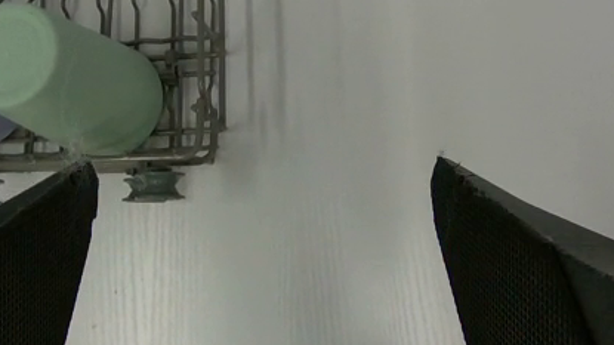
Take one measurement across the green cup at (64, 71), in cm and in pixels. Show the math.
Real size ~ 6.7 cm
Edges: (34, 132), (86, 28)
Size in pixels = sqrt((86 - 34)**2 + (132 - 28)**2) = 116 px
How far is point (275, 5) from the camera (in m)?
0.44
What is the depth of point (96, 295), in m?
0.41
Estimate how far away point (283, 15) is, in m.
0.44
